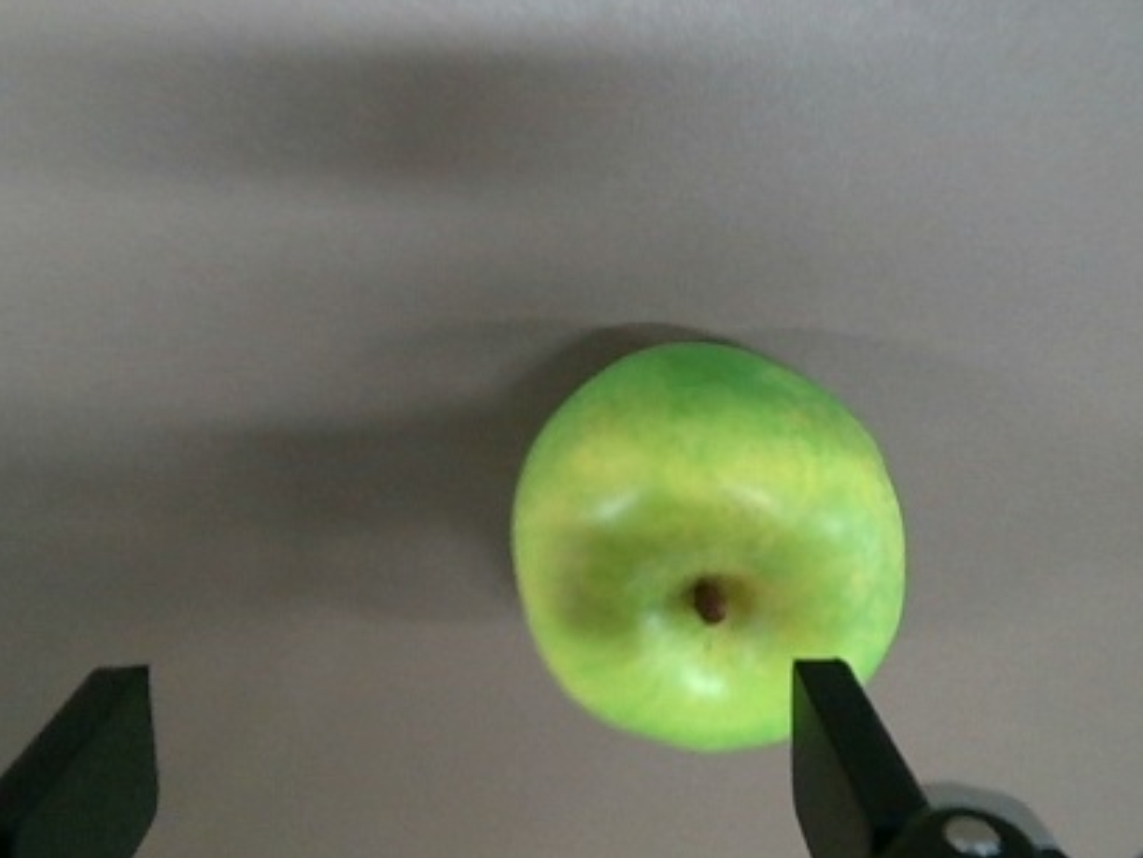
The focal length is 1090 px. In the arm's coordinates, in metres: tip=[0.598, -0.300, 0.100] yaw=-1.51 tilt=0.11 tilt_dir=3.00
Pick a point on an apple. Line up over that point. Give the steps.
Apple: at (707, 539)
Spot straight below the gripper: (505, 435)
Offset right in the picture ≈ 0.040 m
Offset up in the picture ≈ 0.003 m
Picture right, in the arm's axes = (cos(yaw), sin(yaw)) = (cos(-1.51), sin(-1.51)) = (0.061, -0.998)
Picture up, in the arm's axes = (-sin(yaw), cos(yaw)) = (0.998, 0.061)
Move = offset right × picture right + offset up × picture up = 0.040 × (0.061, -0.998) + 0.003 × (0.998, 0.061) = (0.005, -0.040) m
New position = tip + move = (0.598, -0.300) + (0.005, -0.040) = (0.603, -0.340) m
Distance to move = √(0.005² + (-0.040)²) = 0.040 m
Already lined up (within 0.02 m)? 0.040 ≥ 0.02, so no
